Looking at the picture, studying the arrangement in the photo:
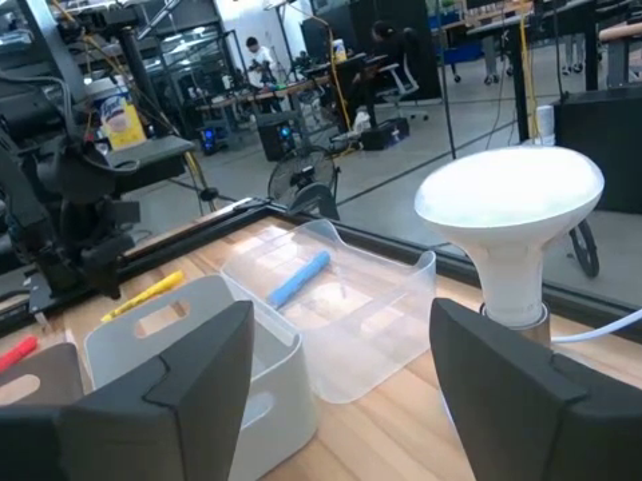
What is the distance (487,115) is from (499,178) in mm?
3805

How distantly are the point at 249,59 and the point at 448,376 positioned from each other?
4.704m

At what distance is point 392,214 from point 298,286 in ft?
6.952

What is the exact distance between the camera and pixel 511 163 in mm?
243

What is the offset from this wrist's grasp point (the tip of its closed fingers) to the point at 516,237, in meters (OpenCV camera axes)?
(0.092, -0.021, 0.112)

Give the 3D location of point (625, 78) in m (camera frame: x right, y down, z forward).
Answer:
(1.653, -0.883, 2.390)

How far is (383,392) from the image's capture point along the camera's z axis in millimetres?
347

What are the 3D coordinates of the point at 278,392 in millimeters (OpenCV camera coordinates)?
(-28, 100, 285)

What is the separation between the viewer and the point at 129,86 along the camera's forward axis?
1.409 m

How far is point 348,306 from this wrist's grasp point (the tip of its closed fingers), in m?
0.381

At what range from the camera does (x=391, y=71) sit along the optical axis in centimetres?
374.4

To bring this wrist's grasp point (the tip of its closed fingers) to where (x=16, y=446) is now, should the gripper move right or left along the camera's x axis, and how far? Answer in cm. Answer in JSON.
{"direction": "left", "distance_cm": 3.2}

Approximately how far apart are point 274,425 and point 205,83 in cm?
455.4

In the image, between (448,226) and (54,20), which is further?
(54,20)

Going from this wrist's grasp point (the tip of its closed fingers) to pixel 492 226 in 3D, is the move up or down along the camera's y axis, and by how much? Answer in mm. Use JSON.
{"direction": "up", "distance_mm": 26}

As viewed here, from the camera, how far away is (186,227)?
0.868 meters

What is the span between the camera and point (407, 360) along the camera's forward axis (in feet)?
1.211

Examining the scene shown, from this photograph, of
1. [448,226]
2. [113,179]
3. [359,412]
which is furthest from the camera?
[113,179]

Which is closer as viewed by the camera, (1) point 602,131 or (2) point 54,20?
(2) point 54,20

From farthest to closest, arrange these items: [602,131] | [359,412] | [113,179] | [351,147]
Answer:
[351,147] → [602,131] → [113,179] → [359,412]

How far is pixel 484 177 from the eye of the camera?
0.790 feet

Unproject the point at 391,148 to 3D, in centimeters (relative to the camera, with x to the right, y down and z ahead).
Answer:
(63.2, -82.7, 394.4)

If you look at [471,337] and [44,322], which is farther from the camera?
[44,322]

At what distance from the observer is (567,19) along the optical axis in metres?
2.579

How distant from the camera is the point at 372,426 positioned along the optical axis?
0.318 m

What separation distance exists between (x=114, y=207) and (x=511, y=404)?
57.5 centimetres

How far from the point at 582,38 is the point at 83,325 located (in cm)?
322.7
